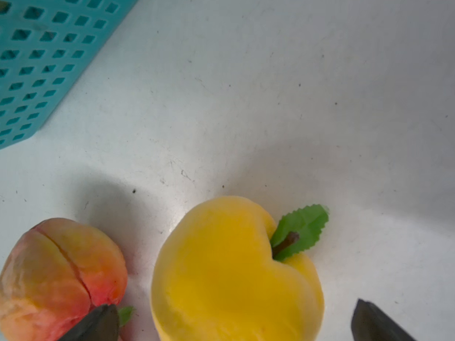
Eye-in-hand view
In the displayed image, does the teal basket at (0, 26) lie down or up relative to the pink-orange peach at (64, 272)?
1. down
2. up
2.

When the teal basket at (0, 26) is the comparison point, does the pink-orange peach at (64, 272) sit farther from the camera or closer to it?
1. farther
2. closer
1.

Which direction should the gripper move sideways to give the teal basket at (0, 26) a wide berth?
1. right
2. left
1.

